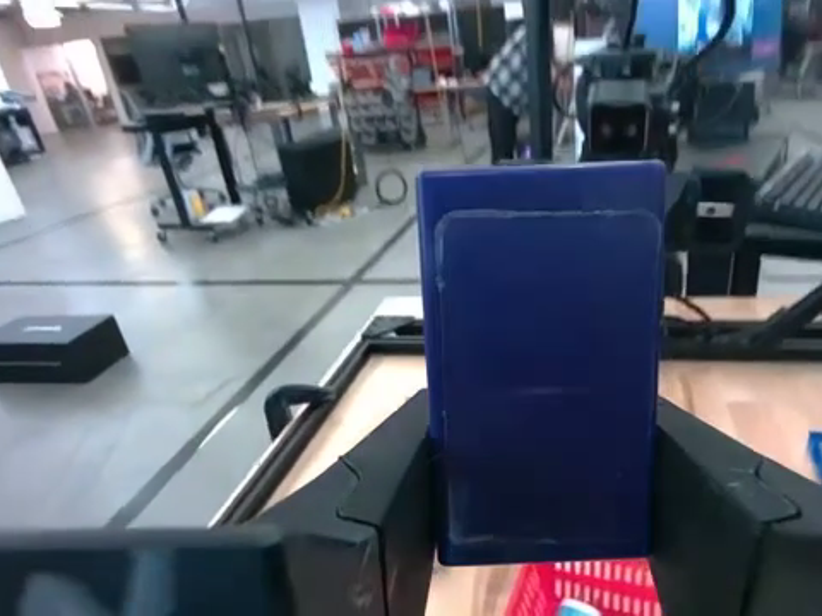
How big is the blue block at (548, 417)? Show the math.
Real size ≈ 6.0 cm
Edge pixels: (540, 167), (553, 560)
Size in pixels = √((553 − 540)² + (560 − 167)²) = 393 px
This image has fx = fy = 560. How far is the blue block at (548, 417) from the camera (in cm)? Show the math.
Distance from the camera = focal length × real size ÷ size in pixels = 560 × 6.0 ÷ 393 = 8.5 cm
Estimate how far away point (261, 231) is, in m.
4.162
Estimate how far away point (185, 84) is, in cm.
342.6
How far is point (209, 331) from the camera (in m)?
2.762
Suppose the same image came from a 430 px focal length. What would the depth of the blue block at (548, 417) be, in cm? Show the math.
Distance from the camera = focal length × real size ÷ size in pixels = 430 × 6.0 ÷ 393 = 6.6 cm
